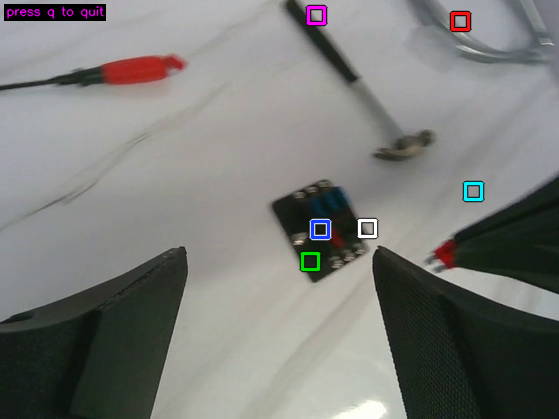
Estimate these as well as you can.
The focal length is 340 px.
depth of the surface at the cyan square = 16.5 in
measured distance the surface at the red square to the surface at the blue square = 18.0 in
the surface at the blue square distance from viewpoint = 12.3 in
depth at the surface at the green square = 12.5 in
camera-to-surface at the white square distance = 13.9 in
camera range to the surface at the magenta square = 17.2 in
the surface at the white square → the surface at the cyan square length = 6.6 in
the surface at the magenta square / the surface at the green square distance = 12.7 in
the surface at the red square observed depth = 20.9 in
